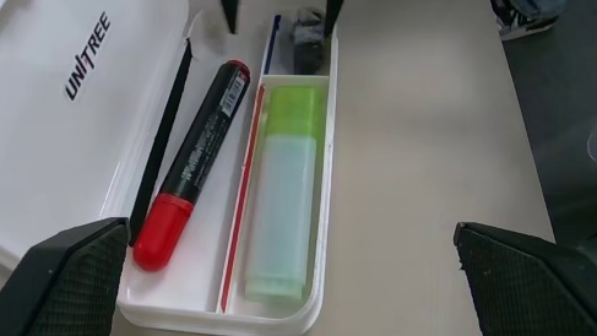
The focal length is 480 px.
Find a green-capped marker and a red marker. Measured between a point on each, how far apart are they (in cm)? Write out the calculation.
Green-capped marker: pixel (281, 190), depth ≈ 21.9 cm
Red marker: pixel (191, 163), depth ≈ 22.3 cm
Gap in the image plane ≈ 4.3 cm
Depth gap = 22.3 − 21.9 = 0.4 cm
Distance = √(gap in the image plane² + depth gap²) = √(4.3² + 0.4²) = 4.3 cm
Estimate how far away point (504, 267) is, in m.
0.09
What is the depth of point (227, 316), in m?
0.19
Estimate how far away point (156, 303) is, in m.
0.20
